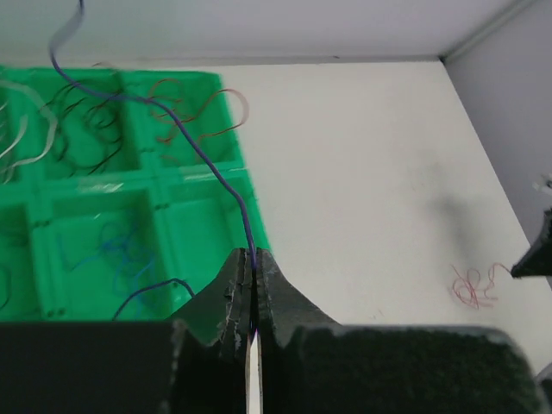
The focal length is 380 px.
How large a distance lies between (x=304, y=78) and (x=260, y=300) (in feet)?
2.175

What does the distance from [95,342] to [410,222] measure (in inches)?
28.73

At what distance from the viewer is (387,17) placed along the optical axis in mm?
713

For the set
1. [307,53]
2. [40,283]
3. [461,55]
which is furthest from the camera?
[461,55]

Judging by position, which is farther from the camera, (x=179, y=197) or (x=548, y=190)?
(x=548, y=190)

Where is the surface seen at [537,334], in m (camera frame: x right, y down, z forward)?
(0.533, 0.260, 0.775)

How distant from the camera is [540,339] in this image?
0.773m

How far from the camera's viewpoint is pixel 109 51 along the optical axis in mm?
523

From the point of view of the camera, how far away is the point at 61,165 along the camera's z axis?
44.3cm

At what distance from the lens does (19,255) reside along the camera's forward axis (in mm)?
396

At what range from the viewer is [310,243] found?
59.1 centimetres

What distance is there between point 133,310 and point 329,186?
0.370 m

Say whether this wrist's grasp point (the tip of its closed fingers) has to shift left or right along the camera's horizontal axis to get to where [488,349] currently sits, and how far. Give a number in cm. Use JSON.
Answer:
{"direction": "right", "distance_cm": 2.7}

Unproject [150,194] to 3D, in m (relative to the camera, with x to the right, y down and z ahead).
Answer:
(-0.142, -0.014, 0.410)

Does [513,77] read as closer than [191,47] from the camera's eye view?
No

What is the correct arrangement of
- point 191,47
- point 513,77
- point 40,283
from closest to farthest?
point 40,283 < point 191,47 < point 513,77

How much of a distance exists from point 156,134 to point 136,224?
0.134 m

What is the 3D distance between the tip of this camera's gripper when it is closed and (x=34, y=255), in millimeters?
293

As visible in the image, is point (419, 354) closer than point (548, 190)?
Yes

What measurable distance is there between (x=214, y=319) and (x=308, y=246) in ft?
1.697

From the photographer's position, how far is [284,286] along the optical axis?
9.9 cm

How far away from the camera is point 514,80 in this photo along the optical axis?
853 millimetres

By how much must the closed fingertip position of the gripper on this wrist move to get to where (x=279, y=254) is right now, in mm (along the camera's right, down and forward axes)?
(14, 51, 412)

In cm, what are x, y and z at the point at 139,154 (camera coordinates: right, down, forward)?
(-15.9, -6.0, 42.1)

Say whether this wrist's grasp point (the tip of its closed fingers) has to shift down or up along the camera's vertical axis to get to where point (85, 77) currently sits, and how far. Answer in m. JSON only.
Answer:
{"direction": "up", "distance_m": 0.182}

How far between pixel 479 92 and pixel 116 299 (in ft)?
3.015

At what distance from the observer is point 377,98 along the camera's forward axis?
0.771m
